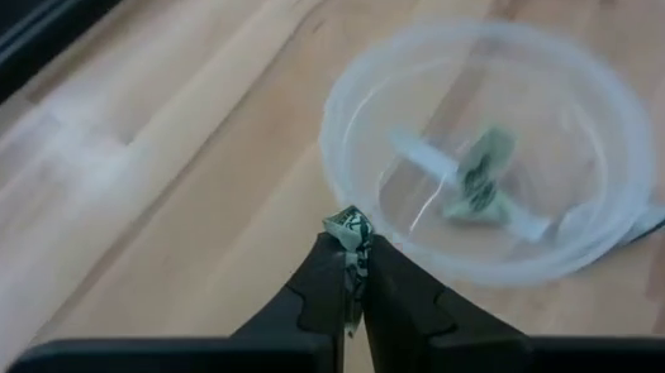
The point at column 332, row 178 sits 22.1 centimeters from the camera.
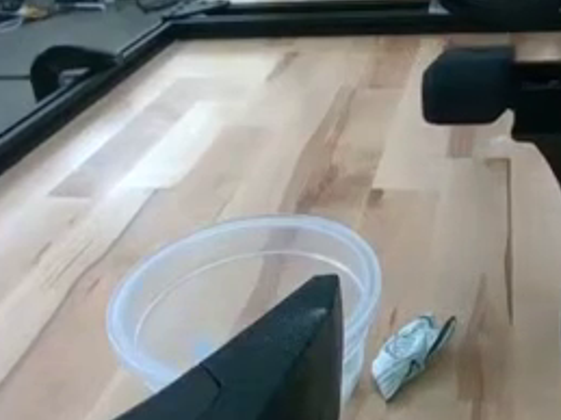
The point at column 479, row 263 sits 35.1 centimeters from the camera.
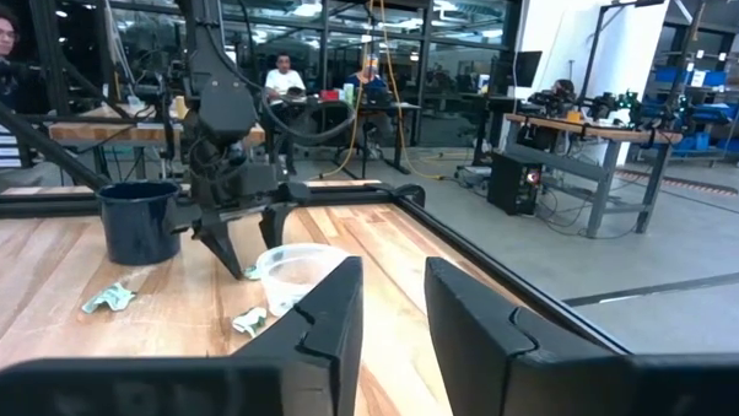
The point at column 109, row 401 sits 3.6 centimeters from the camera.
